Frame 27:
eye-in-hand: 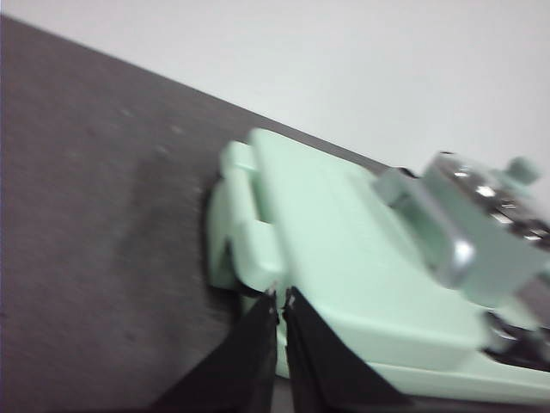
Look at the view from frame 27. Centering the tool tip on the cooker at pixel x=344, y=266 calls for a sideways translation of 1.6 inches right.
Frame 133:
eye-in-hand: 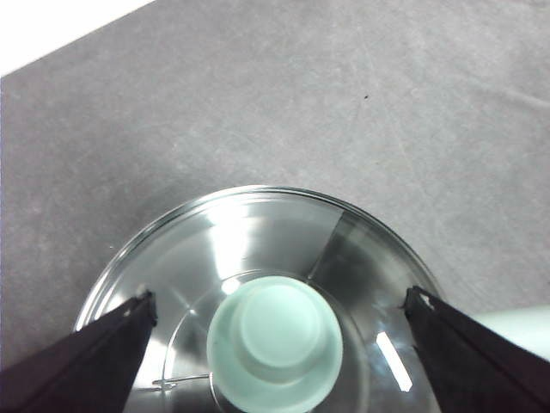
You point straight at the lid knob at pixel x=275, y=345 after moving 0.1 inches left and 0.5 inches down.
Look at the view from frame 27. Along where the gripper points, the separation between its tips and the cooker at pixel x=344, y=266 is 5.0 inches.
